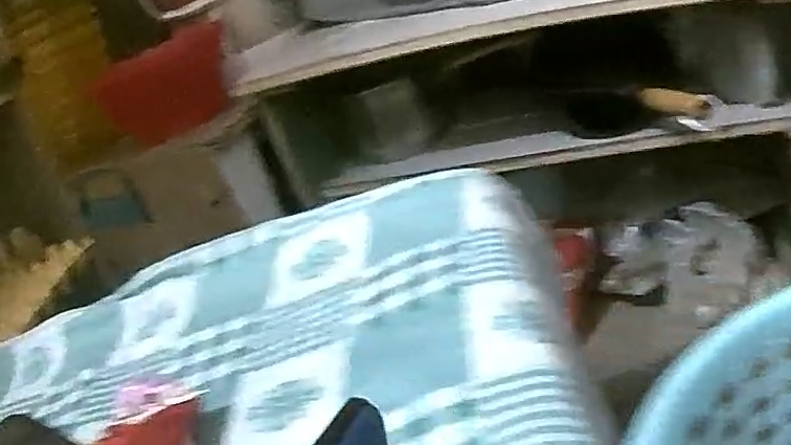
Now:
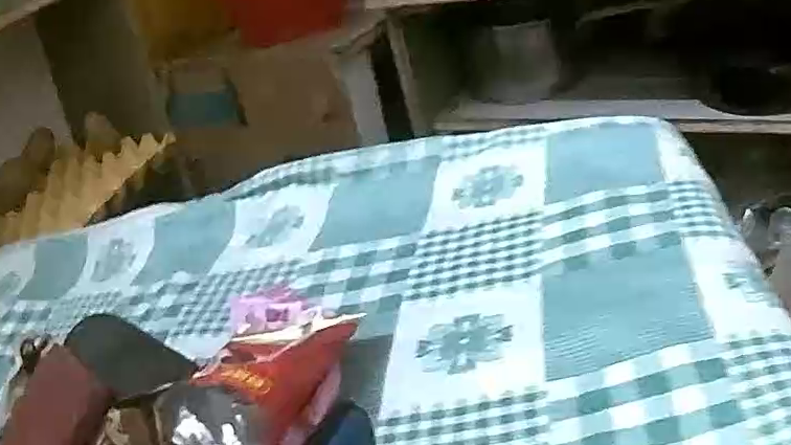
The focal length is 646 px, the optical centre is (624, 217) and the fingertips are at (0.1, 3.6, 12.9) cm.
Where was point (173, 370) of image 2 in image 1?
out of view
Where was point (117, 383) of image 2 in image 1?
out of view
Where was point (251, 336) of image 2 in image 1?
[126, 419]
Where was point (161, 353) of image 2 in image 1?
[56, 441]
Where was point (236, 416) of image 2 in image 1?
out of view
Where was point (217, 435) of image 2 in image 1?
out of view
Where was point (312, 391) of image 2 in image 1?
out of view
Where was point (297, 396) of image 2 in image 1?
out of view
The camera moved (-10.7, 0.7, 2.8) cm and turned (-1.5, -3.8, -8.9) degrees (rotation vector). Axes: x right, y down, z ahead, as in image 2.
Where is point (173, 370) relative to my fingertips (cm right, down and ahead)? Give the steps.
Match in image 1: out of view, so can't triangulate
Depth ≈ 24.2 cm
Right of the camera ≈ -21.1 cm
Down from the camera ≈ 7.2 cm
From the fingertips = (right, down, depth) - fingertips = (-21.1, 7.2, 24.2) - (0.1, 3.6, 12.9) = (-21.2, 3.6, 11.3) cm
If I closed now, would that point be between the fingertips? no
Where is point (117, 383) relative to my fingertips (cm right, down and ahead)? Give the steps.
Match in image 1: out of view, so can't triangulate
Depth ≈ 21.8 cm
Right of the camera ≈ -23.0 cm
Down from the camera ≈ 7.5 cm
From the fingertips = (right, down, depth) - fingertips = (-23.0, 7.5, 21.8) - (0.1, 3.6, 12.9) = (-23.1, 3.9, 8.9) cm
If I closed now, would that point be between the fingertips? no
